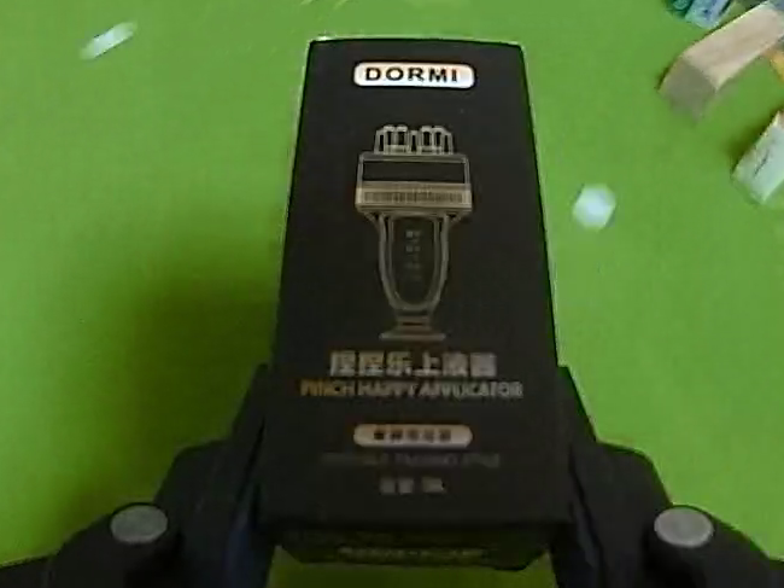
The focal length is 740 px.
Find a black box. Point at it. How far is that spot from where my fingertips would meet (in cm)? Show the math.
Where the fingertips would meet: pixel (402, 428), depth ≈ 13.1 cm
Black box: pixel (413, 438), depth ≈ 8.5 cm
Forward = object depth − fingertip depth = 8.5 − 13.1 = -4.6 cm
Right of the fingertips ≈ 0.1 cm
Down from the fingertips ≈ -1.1 cm
Total distance = √(forward² + right² + down²) = √((-4.6)² + 0.1² + (-1.1)²) = 4.7 cm
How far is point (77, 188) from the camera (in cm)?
16.6
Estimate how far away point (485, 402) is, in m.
0.087
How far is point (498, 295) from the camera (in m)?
0.094
